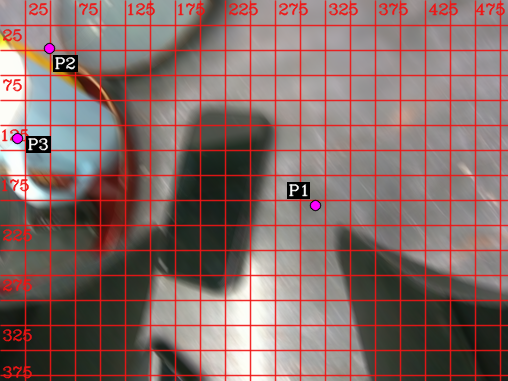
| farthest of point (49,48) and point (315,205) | point (49,48) |
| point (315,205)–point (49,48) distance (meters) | 0.39 |
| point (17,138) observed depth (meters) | 0.21 |
